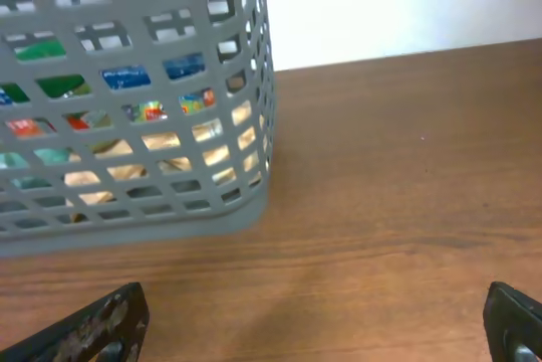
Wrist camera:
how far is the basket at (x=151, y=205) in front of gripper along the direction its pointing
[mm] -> 168 millimetres
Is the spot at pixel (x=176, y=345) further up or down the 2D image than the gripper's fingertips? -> down
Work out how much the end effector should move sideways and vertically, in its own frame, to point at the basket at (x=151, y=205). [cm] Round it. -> 14 centimetres left / 6 centimetres down
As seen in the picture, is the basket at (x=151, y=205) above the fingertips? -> yes
